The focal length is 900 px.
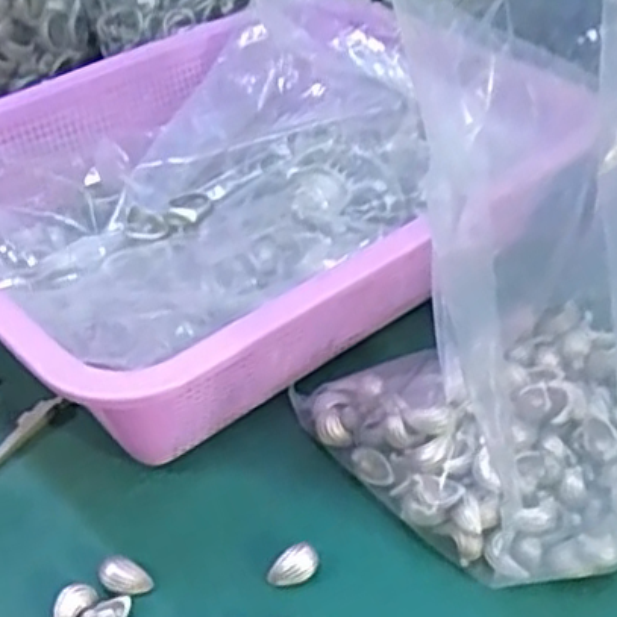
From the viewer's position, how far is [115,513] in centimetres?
35.8

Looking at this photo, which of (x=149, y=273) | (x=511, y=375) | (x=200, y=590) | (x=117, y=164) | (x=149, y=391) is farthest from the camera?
(x=117, y=164)

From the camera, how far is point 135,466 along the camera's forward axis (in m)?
0.37

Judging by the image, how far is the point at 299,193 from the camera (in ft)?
1.44

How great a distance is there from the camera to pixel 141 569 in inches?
12.97

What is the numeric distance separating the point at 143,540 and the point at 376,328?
14.9 centimetres

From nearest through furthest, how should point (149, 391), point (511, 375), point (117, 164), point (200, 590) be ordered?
point (149, 391)
point (200, 590)
point (511, 375)
point (117, 164)

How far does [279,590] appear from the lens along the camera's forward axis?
0.33 m

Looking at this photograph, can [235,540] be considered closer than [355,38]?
Yes

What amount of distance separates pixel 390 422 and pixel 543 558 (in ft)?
0.25

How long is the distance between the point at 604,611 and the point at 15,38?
43.9cm

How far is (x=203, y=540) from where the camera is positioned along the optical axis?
1.130ft

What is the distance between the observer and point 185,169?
1.542 ft

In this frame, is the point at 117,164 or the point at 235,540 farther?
the point at 117,164

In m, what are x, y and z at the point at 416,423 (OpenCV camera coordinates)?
(0.042, 0.045, 0.360)

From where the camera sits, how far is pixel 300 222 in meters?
0.43

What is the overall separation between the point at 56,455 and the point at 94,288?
0.242 feet

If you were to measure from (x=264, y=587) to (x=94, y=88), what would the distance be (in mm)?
275

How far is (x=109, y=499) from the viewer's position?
0.36 metres

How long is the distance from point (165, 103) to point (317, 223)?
0.425 ft

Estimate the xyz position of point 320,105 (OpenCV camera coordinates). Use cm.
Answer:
(0.6, -10.4, 46.3)

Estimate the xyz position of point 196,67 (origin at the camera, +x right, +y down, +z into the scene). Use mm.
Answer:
(-63, -135, 505)
